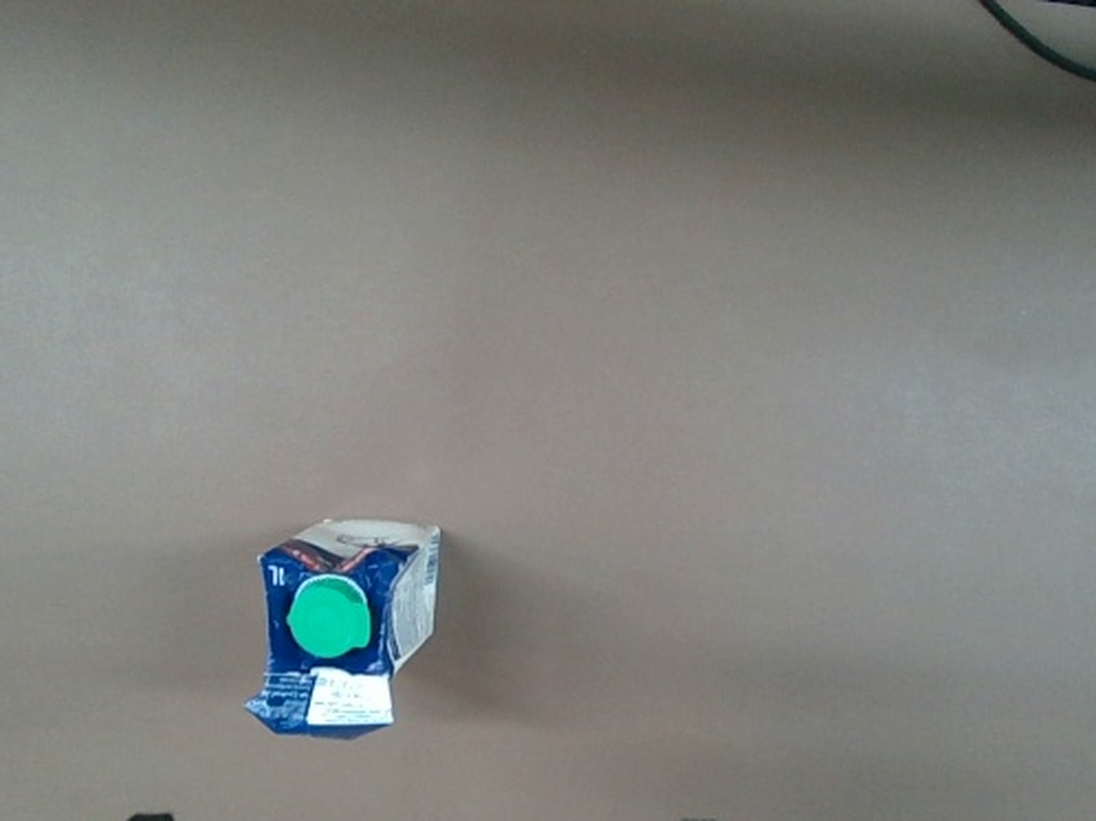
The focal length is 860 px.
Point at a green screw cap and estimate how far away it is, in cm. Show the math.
Location: (326, 617)
Endpoints: (330, 575), (330, 657)
Size in the image = 657 - 575 = 82 px
True size ≈ 3.4 cm
Distance = focal length · true size / size in the image = 860 · 3.4 / 82 = 35.7 cm
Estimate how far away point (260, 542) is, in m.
0.543
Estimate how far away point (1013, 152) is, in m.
0.519
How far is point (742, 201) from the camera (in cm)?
52.2
